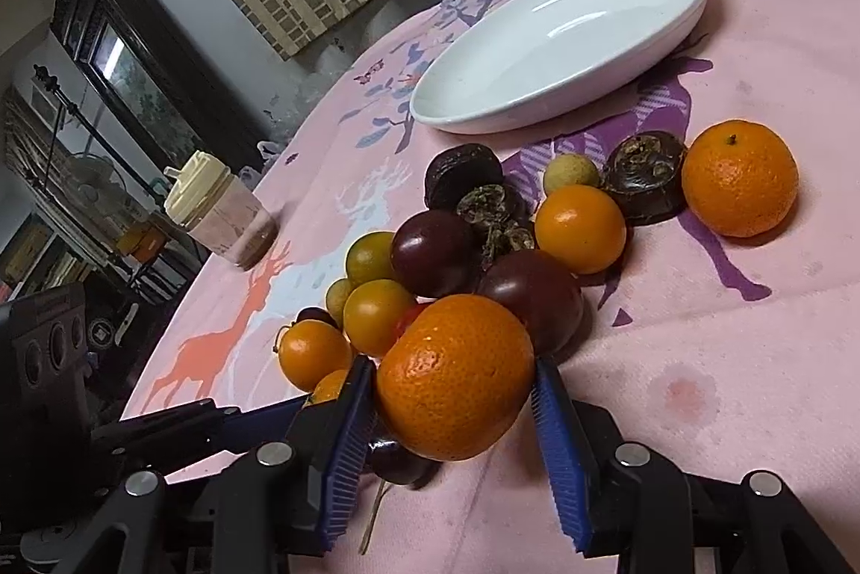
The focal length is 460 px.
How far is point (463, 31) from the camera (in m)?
0.545
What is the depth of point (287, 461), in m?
0.072
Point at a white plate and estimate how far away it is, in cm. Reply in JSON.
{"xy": [599, 23], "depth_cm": 32.5}
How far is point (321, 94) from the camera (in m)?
1.335
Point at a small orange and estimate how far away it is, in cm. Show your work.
Pixel: (578, 223)
Edge pixels: (545, 200), (620, 254)
Size in the image = sqrt((620 - 545)^2 + (254 - 200)^2) = 92 px
Actual size ≈ 3.5 cm
Depth = focal length * actual size / size in the image = 460 * 3.5 / 92 = 17.5 cm
